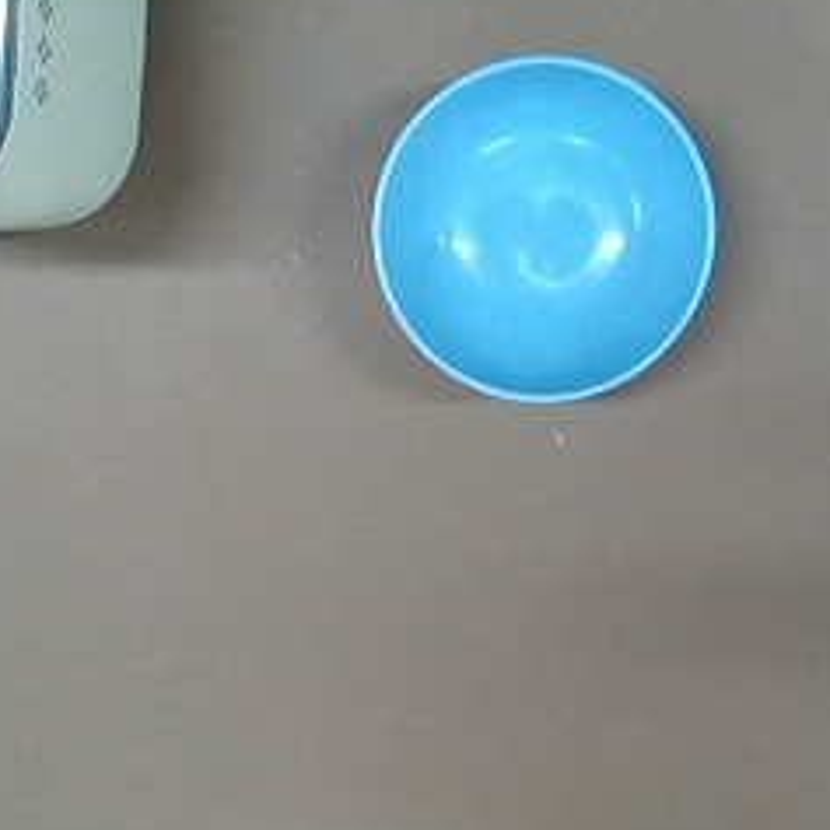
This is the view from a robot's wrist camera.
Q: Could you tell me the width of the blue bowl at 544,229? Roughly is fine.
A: Close to 136 mm.
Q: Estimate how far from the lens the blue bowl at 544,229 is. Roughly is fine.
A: Estimated at 573 mm.
